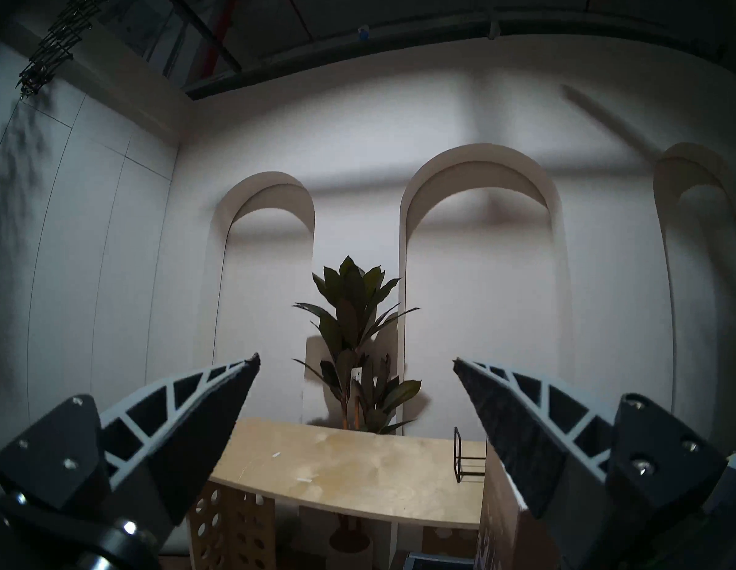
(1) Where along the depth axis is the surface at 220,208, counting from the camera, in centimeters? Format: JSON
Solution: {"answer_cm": 194.5}
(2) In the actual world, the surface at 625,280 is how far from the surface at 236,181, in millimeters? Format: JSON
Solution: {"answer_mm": 2268}
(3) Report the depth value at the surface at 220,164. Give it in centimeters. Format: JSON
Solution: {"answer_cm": 197.1}
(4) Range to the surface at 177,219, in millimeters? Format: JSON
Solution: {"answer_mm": 1979}
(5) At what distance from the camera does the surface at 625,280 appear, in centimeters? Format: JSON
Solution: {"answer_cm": 121.9}
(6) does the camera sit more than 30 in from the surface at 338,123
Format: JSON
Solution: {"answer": true}
